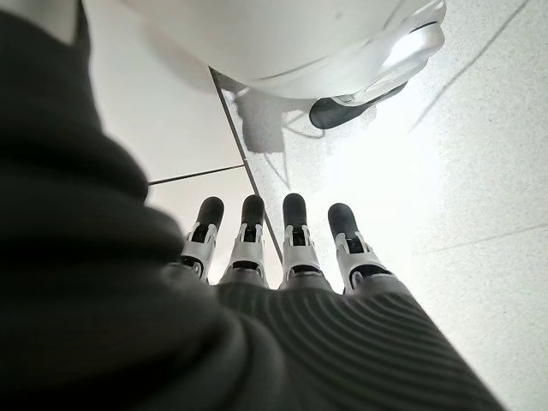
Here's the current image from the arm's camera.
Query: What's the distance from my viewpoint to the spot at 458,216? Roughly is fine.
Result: 51 centimetres
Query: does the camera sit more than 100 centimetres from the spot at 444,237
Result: no
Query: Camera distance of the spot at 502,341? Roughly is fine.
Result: 52 centimetres
